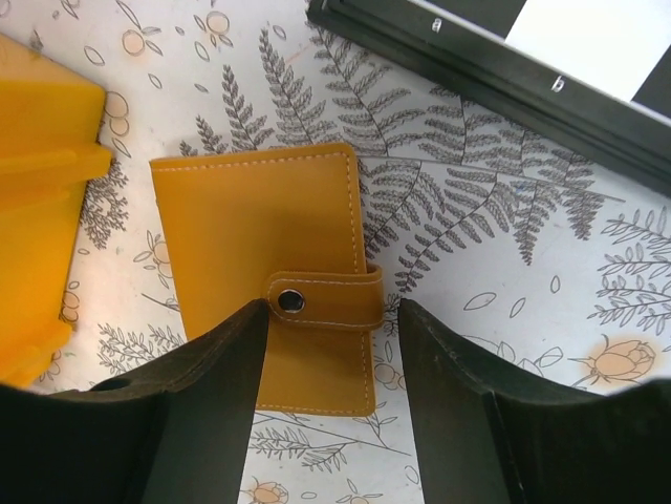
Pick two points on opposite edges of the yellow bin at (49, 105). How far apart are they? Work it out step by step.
Actual span: about 12.1 cm
Edge pixels: (55, 63), (55, 350)
Span in the image = 350 - 63 = 287 px
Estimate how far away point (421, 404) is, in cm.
11.4
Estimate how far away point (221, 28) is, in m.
0.139
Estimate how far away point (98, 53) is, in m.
0.150
